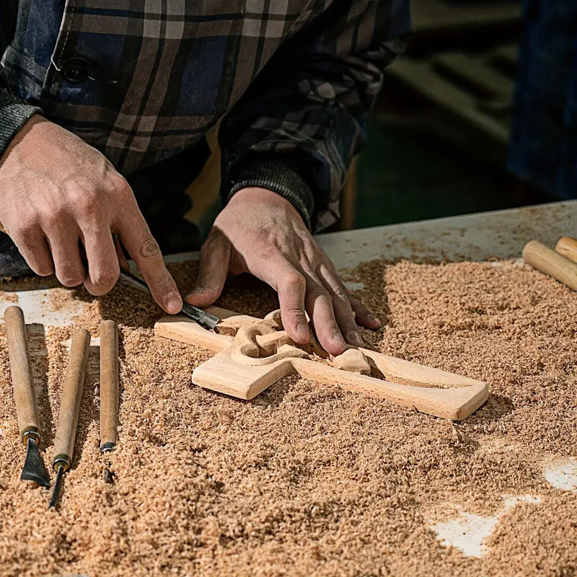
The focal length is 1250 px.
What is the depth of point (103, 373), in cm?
100.1
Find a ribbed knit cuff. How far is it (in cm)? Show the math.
Pixel: (275, 184)
Edges: (238, 169), (314, 201)
Size in pixels = √((314 − 238)² + (201 − 169)²) = 82 px
Actual size ≈ 8.2 cm
Distance from the camera = focal length × actual size ÷ size in pixels = 1250 × 8.2 ÷ 82 = 125.0 cm
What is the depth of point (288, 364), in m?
1.017
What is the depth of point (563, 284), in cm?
119.2
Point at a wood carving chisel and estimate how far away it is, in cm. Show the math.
Pixel: (70, 408)
Edges: (54, 506), (83, 329)
Size in pixels = √((83 − 54)² + (506 − 329)²) = 179 px
Actual size ≈ 13.8 cm
Distance from the camera = focal length × actual size ÷ size in pixels = 1250 × 13.8 ÷ 179 = 96.4 cm
